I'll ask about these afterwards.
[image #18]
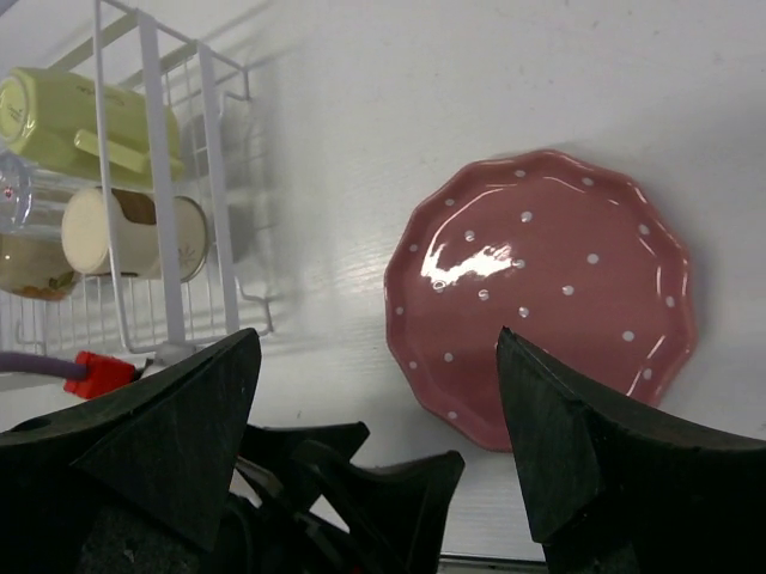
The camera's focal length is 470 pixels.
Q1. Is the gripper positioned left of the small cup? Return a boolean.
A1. false

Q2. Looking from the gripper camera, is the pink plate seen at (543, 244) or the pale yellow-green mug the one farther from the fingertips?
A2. pale yellow-green mug

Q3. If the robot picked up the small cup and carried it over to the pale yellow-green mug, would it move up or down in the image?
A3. up

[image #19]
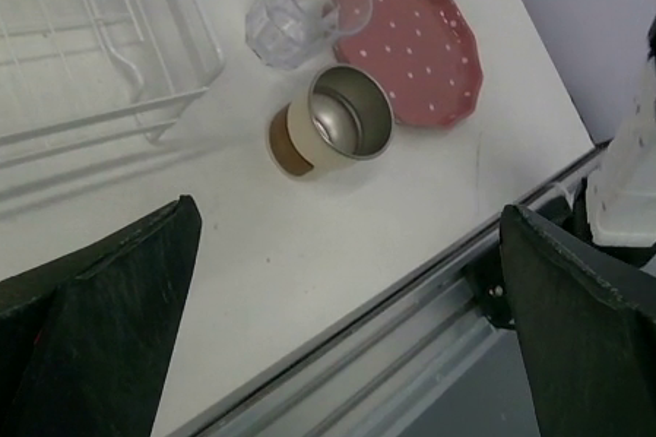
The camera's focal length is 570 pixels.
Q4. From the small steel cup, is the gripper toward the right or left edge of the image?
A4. right

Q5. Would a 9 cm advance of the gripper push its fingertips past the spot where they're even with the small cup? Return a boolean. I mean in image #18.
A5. false

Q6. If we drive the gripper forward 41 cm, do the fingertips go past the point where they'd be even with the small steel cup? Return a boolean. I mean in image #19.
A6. true

